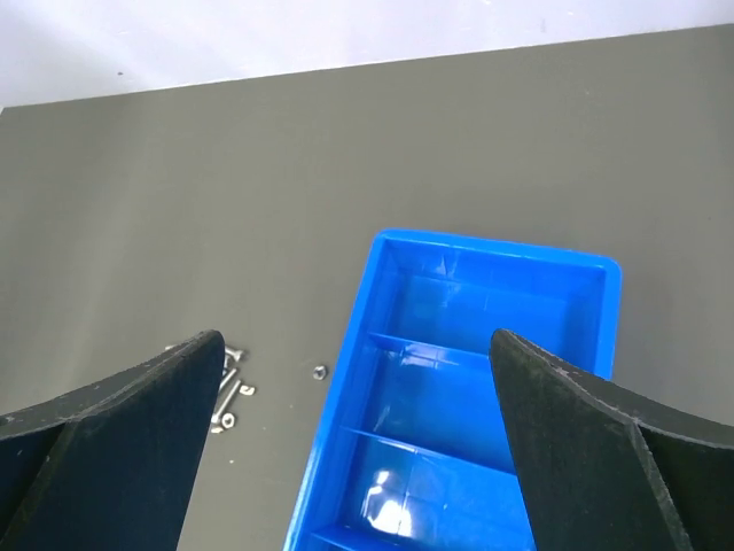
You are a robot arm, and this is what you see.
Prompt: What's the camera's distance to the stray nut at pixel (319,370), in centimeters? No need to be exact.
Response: about 46 cm

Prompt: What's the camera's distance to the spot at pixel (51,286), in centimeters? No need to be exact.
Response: about 59 cm

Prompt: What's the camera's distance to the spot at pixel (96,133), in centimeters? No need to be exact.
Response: about 69 cm

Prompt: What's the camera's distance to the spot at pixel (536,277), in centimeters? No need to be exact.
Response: about 39 cm

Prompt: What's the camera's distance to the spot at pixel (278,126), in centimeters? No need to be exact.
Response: about 60 cm

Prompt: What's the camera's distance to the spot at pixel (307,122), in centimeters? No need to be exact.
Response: about 59 cm

